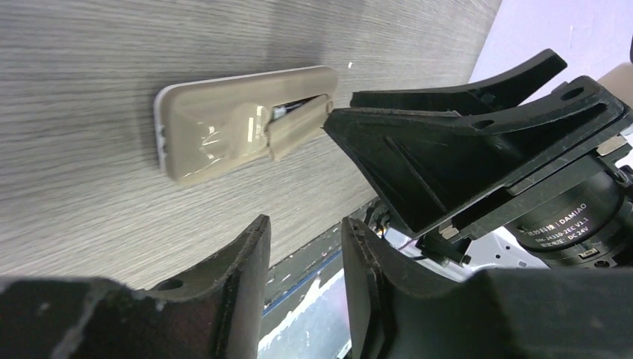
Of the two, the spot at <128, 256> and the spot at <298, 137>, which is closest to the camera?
spot at <128, 256>
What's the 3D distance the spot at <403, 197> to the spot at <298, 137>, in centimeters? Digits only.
7.6
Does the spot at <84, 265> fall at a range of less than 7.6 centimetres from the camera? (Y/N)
N
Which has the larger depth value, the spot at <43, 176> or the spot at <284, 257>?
spot at <284, 257>
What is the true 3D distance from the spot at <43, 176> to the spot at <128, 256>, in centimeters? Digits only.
6.4
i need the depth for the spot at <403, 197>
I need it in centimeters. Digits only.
17.9
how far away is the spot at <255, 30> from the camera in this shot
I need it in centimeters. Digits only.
17.5
